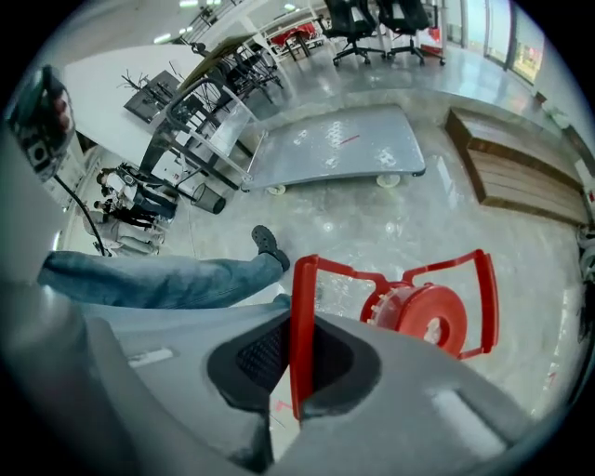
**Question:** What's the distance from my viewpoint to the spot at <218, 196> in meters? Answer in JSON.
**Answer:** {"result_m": 1.249}

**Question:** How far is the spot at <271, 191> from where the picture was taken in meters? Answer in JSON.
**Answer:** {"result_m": 1.014}

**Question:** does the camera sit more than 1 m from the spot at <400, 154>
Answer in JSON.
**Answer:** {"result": false}

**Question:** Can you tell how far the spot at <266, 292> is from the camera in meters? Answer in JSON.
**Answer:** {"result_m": 0.855}

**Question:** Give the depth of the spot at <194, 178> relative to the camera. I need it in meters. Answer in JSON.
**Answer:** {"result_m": 1.982}

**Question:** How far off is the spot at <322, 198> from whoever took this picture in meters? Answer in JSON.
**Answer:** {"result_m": 0.851}

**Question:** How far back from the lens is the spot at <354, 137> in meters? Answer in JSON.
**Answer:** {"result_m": 0.663}

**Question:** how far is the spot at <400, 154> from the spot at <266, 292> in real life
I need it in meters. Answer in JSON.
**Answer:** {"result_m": 1.068}

